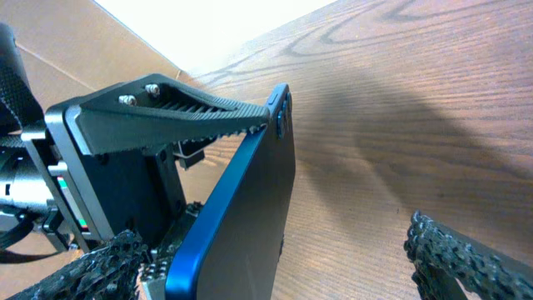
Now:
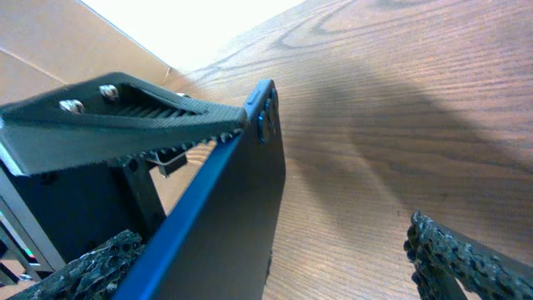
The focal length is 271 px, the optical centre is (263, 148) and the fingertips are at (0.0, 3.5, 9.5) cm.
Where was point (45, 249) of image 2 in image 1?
[98, 220]
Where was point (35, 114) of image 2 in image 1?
[102, 105]
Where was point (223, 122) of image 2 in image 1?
[252, 117]
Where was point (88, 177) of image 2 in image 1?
[131, 163]
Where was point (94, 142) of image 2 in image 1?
[147, 129]
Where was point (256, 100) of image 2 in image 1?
[275, 101]
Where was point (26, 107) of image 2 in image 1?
[94, 99]
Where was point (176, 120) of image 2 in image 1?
[212, 114]
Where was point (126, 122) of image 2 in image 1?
[172, 114]
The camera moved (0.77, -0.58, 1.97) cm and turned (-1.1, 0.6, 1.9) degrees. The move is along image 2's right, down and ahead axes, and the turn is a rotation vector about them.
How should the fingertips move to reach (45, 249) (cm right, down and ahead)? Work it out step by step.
Same point in image 1: (98, 220)
Lens distortion: small
With the camera's turn undone = (98, 220) rotated by (1.1, -0.6, -1.9) degrees = (97, 220)
Parallax in x = 97 - 45 = 52 px
Pixels from centre = 97 - 263 = -166 px
Depth = (focal length × move right - pixels from centre × move ahead) / parallax = (271 × 0.77 - (-166) × 1.97) / 52 = (208.67 - (-327.02)) / 52 = 535.69 / 52 = 10.3 cm
Right of the camera = (x - centre x) × depth / focal length = (45 - 263) × 10.3 / 271 = -8.3 cm
Down from the camera = (y - centre y) × depth / focal length = (249 - 148) × 10.3 / 271 = 3.8 cm
Offset = (right, down, depth) - fingertips = (-8.3, 3.8, 10.3) - (0.0, 3.5, 9.5) = (-8.3, 0.3, 0.8) cm
Between the fingers? no
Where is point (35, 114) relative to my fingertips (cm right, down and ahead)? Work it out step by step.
Same point in image 1: (102, 105)
Lens distortion: small
With the camera's turn undone = (102, 105) rotated by (1.1, -0.6, -1.9) degrees = (96, 105)
Parallax in x = 96 - 35 = 61 px
Pixels from centre = 96 - 263 = -167 px
Depth = (focal length × move right - pixels from centre × move ahead) / parallax = (271 × 0.77 - (-167) × 1.97) / 61 = (208.67 - (-328.99)) / 61 = 537.66 / 61 = 8.8 cm
Right of the camera = (x - centre x) × depth / focal length = (35 - 263) × 8.8 / 271 = -7.4 cm
Down from the camera = (y - centre y) × depth / focal length = (114 - 148) × 8.8 / 271 = -1.1 cm
Offset = (right, down, depth) - fingertips = (-7.4, -1.1, 8.8) - (0.0, 3.5, 9.5) = (-7.4, -4.6, -0.7) cm
Between the fingers? no
